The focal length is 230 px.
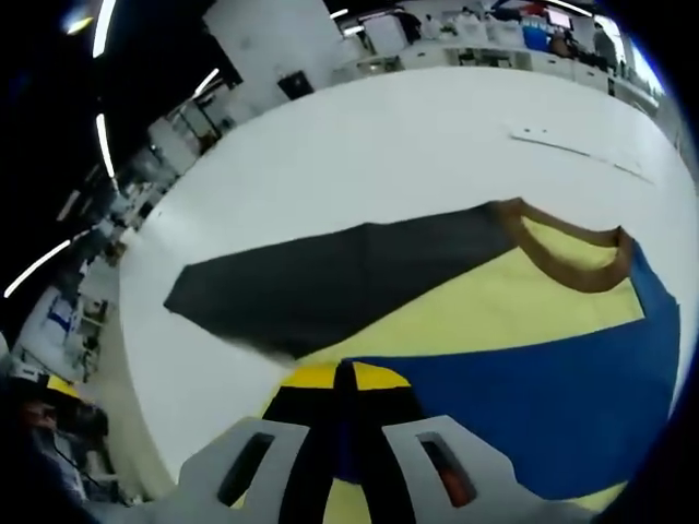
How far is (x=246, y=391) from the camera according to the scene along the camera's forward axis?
0.16 meters

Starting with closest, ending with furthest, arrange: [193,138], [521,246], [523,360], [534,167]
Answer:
[523,360] → [521,246] → [534,167] → [193,138]

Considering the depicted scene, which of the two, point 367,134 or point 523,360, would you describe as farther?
point 367,134

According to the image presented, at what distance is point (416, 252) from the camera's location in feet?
0.57

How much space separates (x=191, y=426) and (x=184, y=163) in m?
7.02

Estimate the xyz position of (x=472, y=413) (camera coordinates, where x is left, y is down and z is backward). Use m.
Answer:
(-0.071, 0.085, -0.096)

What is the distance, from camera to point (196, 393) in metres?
0.18

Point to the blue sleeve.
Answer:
[546, 394]

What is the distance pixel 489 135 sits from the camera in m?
0.23

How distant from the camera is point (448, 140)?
0.26 meters

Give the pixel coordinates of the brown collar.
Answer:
[573, 262]

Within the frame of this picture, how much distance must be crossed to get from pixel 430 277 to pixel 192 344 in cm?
26.6

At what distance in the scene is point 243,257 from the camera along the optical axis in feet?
0.89

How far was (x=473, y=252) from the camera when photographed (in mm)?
154

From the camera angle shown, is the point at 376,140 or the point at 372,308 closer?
the point at 372,308

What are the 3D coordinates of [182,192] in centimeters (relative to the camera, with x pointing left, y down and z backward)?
(69.8, -30.0, -78.5)

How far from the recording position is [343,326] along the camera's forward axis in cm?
16.3

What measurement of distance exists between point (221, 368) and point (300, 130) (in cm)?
55.2

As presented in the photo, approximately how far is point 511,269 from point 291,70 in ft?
9.31

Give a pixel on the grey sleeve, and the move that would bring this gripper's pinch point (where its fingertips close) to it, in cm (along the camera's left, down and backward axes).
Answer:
[328,284], offset (2.6, -3.7, -6.4)
